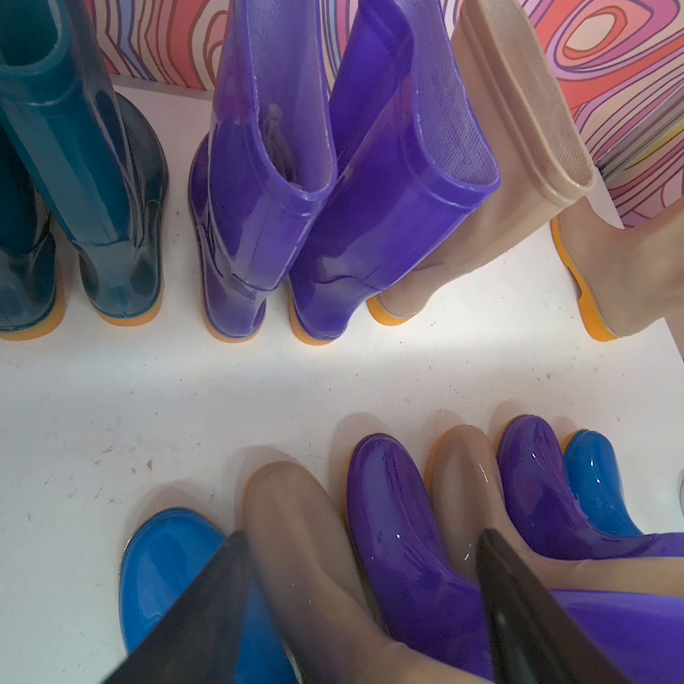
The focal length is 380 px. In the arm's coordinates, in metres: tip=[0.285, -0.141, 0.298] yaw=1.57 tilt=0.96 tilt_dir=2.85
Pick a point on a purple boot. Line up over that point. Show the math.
Purple boot: pixel (264, 169)
Spot straight below the gripper: (240, 533)
Offset right in the picture ≈ -0.035 m (as if seen from straight overhead; perspective puts the point's pixel right of the landing spot)
Offset up in the picture ≈ 0.126 m
Picture right, in the arm's axes = (cos(yaw), sin(yaw)) = (cos(1.57), sin(1.57)) = (0.001, 1.000)
Picture up, in the arm's axes = (-sin(yaw), cos(yaw)) = (-1.000, 0.001)
Move = offset right * picture right + offset up * picture up = -0.035 * (0.001, 1.000) + 0.126 * (-1.000, 0.001) = (-0.126, -0.035) m
New position = tip + move = (0.285, -0.141) + (-0.126, -0.035) = (0.159, -0.176) m
Length of the move = sqrt((-0.126)^2 + (-0.035)^2) = 0.131 m
Lined up before the move (within 0.02 m)? 0.131 >= 0.02, so no
